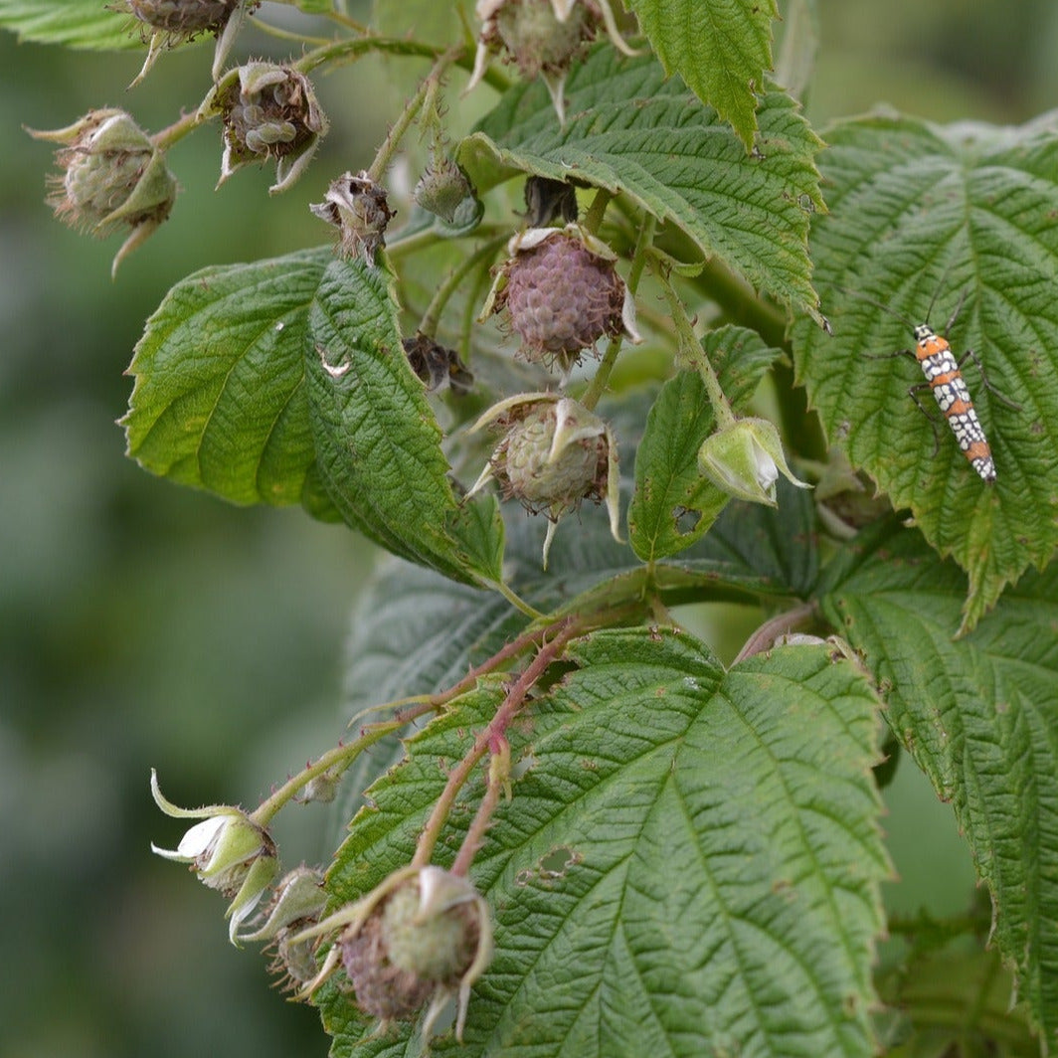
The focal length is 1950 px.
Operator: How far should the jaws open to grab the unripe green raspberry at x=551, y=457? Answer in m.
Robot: about 0.009 m
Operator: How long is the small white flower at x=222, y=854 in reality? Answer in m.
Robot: about 0.014 m
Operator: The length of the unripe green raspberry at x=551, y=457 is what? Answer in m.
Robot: about 0.013 m
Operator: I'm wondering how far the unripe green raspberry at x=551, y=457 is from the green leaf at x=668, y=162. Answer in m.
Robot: about 0.028 m
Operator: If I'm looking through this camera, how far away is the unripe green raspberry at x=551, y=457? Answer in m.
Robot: about 0.156 m
